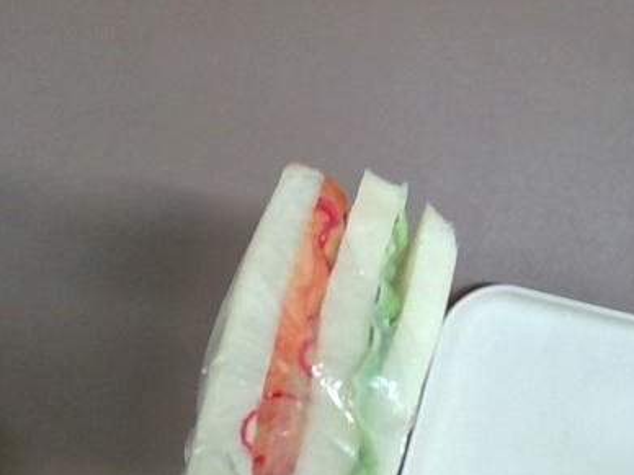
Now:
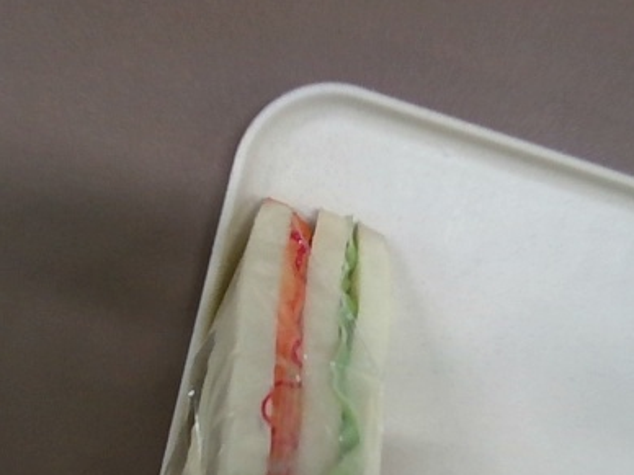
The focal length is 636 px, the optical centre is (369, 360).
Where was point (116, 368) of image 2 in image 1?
hidden
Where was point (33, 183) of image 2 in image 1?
hidden
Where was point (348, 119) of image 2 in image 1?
[503, 300]
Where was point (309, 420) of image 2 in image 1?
moved
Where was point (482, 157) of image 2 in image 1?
[589, 317]
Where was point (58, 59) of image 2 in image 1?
hidden
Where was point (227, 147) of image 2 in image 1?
hidden
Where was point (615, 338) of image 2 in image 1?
out of view
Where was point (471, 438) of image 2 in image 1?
out of view
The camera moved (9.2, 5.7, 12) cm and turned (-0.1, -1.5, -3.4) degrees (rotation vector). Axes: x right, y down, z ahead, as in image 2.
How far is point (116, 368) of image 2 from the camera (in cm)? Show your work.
Match in image 1: hidden, so can't triangulate
Depth ≈ 24.4 cm
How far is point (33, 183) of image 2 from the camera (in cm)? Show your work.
Match in image 1: hidden, so can't triangulate
Depth ≈ 22.8 cm
